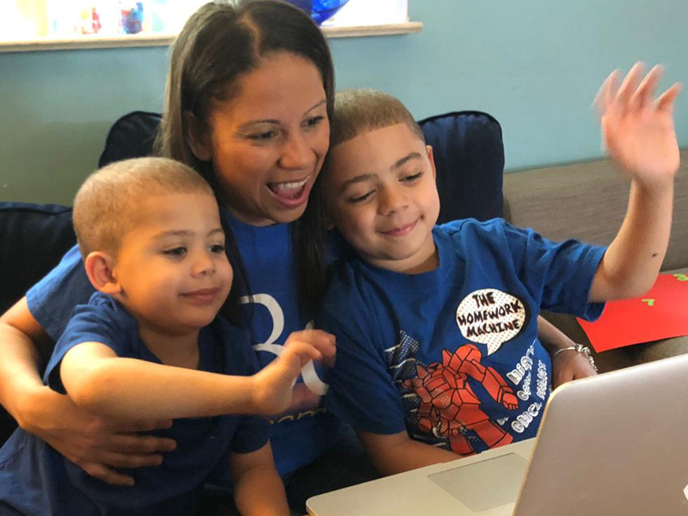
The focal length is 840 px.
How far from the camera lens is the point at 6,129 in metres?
1.60

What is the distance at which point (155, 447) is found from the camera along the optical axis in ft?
3.36

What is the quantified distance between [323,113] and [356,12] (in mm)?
1057

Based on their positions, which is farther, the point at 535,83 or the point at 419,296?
the point at 535,83

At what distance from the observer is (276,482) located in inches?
44.1

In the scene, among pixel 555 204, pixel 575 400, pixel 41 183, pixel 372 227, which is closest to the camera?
pixel 575 400

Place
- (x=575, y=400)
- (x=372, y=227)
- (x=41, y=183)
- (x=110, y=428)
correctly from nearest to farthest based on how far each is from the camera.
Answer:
1. (x=575, y=400)
2. (x=110, y=428)
3. (x=372, y=227)
4. (x=41, y=183)

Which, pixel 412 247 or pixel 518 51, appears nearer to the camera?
pixel 412 247

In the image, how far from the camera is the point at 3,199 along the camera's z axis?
165 centimetres

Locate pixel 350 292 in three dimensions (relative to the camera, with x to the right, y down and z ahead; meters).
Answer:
(0.01, 0.05, 1.20)

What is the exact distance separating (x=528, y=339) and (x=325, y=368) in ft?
0.99

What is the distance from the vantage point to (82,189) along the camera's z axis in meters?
1.07

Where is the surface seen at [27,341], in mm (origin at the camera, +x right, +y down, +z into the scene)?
(-435, 116, 1128)

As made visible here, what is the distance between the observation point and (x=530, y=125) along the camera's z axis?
93.1 inches

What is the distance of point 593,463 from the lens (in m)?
0.70

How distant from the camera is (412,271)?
1.26m

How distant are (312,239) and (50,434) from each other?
453mm

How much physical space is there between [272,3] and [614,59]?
1558 millimetres

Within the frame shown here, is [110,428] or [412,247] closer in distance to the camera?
[110,428]

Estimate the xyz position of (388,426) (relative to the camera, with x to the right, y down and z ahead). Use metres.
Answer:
(0.06, 0.23, 1.18)

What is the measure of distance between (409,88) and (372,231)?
1.00m

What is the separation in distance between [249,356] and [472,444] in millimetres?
353

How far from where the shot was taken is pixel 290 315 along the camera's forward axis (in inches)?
48.5
